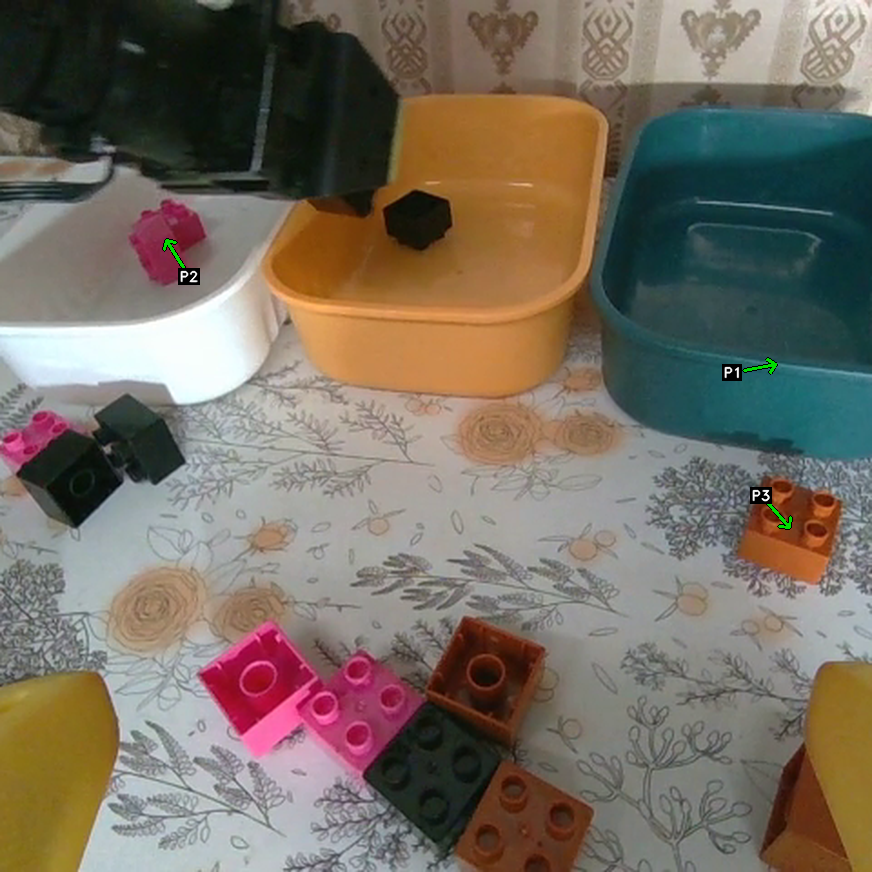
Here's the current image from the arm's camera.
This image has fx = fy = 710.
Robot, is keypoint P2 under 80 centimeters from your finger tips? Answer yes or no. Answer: Yes
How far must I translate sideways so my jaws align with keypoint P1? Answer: Right: 12.5 centimeters
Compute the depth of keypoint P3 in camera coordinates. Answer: 27.7 centimeters
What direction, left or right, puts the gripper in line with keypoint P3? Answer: Right
